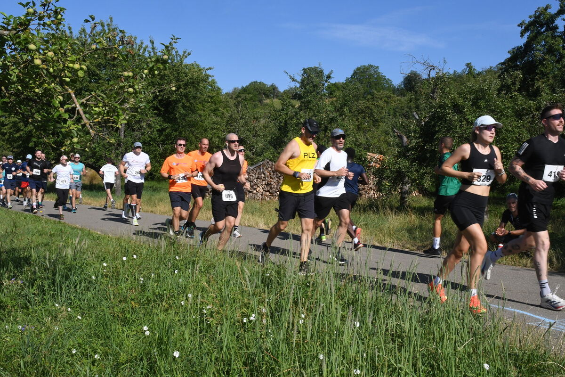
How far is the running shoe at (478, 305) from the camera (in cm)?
518.0
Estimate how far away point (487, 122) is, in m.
4.947
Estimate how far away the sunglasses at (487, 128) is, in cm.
499.0
